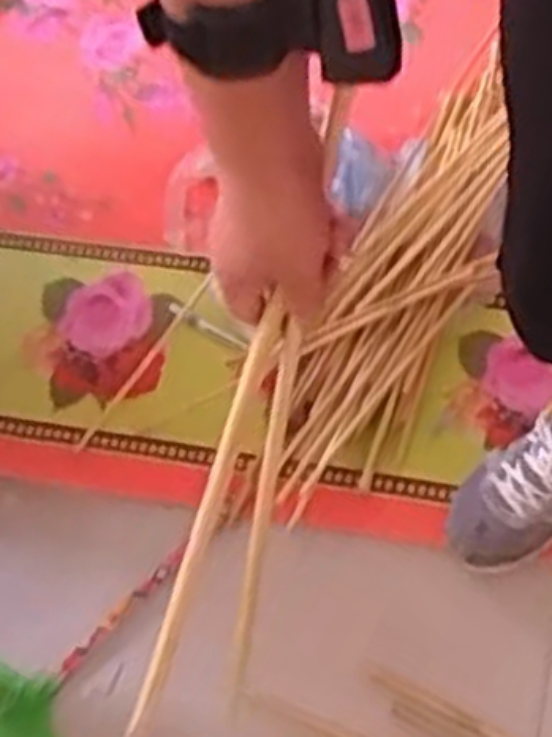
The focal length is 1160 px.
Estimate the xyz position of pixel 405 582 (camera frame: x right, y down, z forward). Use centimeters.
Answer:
(12.5, 20.5, 112.3)

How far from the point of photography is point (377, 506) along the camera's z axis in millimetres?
1141

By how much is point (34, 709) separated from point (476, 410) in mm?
512

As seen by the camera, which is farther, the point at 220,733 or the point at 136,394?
the point at 136,394

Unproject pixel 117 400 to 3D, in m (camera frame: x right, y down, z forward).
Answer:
(-0.162, 0.032, 1.216)

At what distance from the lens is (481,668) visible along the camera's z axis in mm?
1094

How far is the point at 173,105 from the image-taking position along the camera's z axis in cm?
132.9

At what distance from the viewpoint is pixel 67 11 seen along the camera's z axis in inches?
55.10

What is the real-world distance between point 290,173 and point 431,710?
69.3 centimetres

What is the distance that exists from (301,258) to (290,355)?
0.285 ft

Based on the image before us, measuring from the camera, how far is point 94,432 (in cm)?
120.6

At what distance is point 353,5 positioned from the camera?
0.471 m

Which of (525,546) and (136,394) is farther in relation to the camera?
(136,394)

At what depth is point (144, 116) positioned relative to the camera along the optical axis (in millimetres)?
1337

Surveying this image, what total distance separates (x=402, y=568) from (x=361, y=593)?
4.7cm

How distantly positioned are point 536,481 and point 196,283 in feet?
1.357

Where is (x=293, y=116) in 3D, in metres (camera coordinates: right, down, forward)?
(0.008, -0.115, 0.526)

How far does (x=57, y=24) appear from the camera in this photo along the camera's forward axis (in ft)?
4.590

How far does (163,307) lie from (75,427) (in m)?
0.155

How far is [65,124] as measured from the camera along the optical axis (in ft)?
4.447

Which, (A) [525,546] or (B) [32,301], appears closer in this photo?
(A) [525,546]
